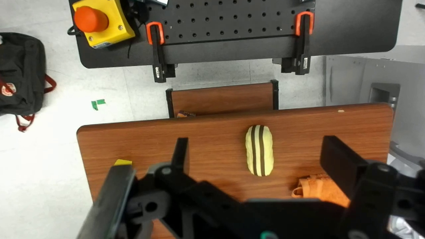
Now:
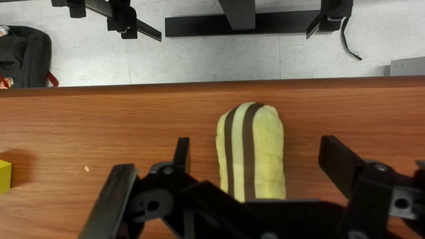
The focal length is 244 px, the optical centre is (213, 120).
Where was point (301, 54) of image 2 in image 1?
hidden
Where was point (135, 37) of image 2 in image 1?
[175, 77]
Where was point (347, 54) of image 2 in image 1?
hidden
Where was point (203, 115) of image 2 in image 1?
[236, 132]
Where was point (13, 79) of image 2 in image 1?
[14, 84]
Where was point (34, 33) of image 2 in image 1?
[28, 40]
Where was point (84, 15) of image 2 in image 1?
[166, 83]
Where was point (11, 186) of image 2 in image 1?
hidden
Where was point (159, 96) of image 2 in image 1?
[214, 125]
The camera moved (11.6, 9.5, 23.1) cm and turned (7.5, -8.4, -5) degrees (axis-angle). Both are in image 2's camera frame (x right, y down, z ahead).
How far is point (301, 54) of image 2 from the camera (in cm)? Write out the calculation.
Same point in image 1: hidden, so can't triangulate
Depth by eye ≈ 90.1 cm
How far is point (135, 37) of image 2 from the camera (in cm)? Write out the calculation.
Same point in image 1: (175, 77)
Lens distortion: small
Corrected for the turn = (175, 77) rotated by (-7.5, 8.4, 5) degrees = (214, 108)
Shift in x = 214 - 135 = 79 px
Pixels from centre = 214 - 213 = 1 px
Depth = (focal length * move right - pixels from centre * move ahead) / shift = (244 * 11.6 - 1 * 23.1) / 79 = (2830.4 - 23.1) / 79 = 2807.3 / 79 = 35.5 cm
